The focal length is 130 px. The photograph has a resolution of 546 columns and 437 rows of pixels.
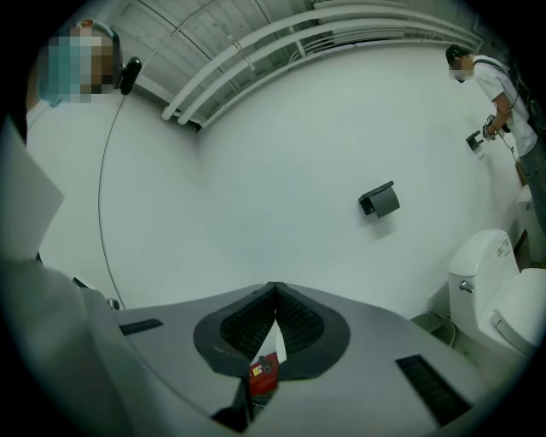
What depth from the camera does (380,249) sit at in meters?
0.567

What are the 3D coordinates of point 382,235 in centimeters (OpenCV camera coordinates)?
(57.1, 9.4, 56.9)

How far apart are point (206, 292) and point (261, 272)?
410 mm

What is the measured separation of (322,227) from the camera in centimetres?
70.3

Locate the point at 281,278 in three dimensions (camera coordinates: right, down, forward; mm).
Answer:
(41, 379, 767)

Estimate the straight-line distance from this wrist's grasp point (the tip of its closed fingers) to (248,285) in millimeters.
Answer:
883

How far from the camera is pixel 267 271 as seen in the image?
810mm

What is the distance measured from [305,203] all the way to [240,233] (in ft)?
1.671

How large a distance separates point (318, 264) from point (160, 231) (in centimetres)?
98.8

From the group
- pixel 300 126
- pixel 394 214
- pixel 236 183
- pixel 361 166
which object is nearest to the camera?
pixel 394 214

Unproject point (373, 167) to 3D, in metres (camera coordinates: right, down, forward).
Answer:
(0.562, -0.292, 0.609)

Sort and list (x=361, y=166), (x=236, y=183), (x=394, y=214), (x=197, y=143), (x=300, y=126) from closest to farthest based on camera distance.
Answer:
1. (x=394, y=214)
2. (x=361, y=166)
3. (x=300, y=126)
4. (x=236, y=183)
5. (x=197, y=143)

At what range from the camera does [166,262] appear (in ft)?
2.020

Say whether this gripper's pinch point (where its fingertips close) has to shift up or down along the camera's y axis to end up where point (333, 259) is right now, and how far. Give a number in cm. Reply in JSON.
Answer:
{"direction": "down", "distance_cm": 17.2}

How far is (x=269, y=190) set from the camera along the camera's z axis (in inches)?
33.69

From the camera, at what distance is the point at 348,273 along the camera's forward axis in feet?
2.037

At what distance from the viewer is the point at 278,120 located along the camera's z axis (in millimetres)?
884

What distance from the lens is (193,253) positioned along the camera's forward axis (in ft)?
2.627

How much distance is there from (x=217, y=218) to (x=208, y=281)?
0.501m

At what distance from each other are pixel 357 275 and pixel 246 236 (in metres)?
0.731

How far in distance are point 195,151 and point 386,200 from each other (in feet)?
5.732

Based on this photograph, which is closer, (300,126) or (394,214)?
(394,214)

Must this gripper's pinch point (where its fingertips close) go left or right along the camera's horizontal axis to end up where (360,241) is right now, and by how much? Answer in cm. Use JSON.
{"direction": "right", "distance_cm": 46.4}

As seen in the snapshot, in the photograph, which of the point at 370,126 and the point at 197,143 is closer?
the point at 370,126

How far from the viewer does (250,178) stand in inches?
36.54

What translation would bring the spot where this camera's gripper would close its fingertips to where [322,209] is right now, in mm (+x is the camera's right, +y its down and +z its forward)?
(273, -104, 605)
